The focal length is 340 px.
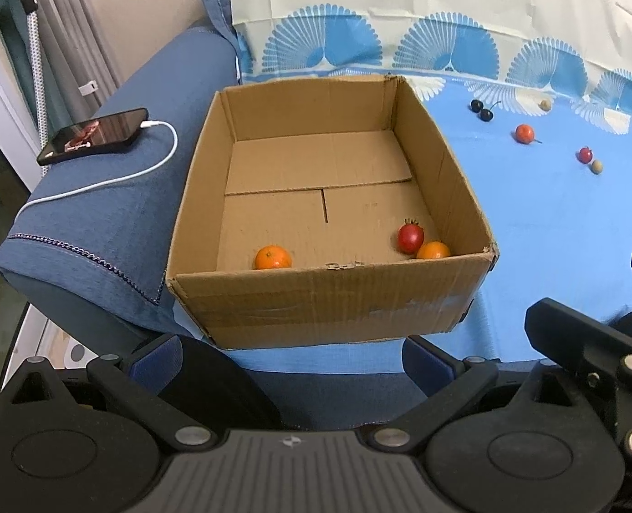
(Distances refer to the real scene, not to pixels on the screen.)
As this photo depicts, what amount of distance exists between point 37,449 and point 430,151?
1.426 ft

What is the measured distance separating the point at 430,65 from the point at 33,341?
1.392m

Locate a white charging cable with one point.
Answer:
[121,179]

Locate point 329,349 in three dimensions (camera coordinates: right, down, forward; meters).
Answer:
(0.016, 0.101, 0.356)

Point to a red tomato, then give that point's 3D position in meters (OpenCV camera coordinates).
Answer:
(411,236), at (0.106, -0.022, 0.368)

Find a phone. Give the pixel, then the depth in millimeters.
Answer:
(94, 136), 336 millimeters

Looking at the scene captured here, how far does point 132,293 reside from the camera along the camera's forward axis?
0.297 metres

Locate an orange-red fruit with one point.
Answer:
[525,133]

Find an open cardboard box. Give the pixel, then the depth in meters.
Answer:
(331, 306), 0.298 meters

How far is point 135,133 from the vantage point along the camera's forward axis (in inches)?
13.14

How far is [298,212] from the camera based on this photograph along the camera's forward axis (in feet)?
1.432

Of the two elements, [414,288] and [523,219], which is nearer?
[414,288]

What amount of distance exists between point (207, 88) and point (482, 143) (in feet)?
1.621

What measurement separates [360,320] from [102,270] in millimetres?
251

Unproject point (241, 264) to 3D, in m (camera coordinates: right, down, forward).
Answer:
(-0.087, 0.009, 0.390)

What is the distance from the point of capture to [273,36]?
2.075 feet

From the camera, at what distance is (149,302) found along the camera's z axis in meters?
0.322

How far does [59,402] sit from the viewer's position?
0.056 meters

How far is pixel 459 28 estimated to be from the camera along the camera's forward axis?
596 millimetres

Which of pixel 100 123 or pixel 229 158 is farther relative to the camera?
pixel 229 158

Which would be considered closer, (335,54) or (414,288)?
(414,288)

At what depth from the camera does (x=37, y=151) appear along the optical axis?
0.785 meters

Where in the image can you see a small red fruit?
(584, 155)
